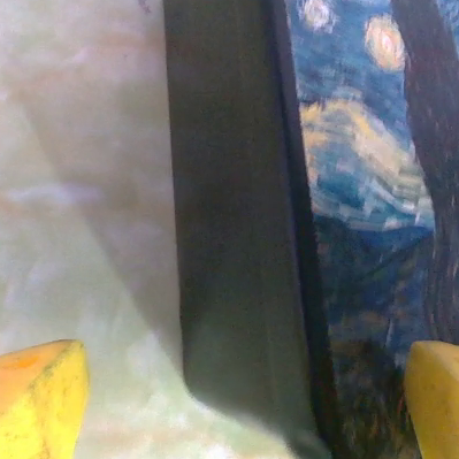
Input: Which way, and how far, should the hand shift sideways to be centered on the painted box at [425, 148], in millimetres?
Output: 44 millimetres to the right.
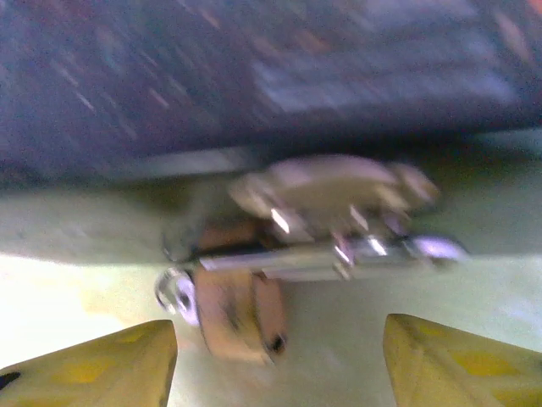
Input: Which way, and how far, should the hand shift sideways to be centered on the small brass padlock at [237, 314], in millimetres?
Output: 12 millimetres to the left.
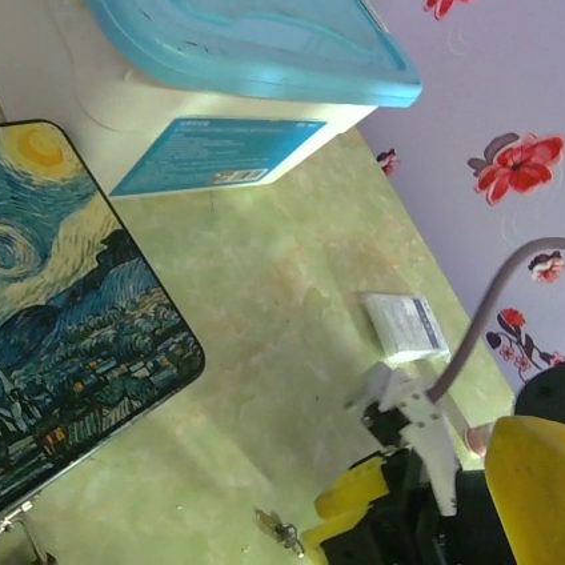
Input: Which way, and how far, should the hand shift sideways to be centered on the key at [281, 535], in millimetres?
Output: 40 millimetres to the right.
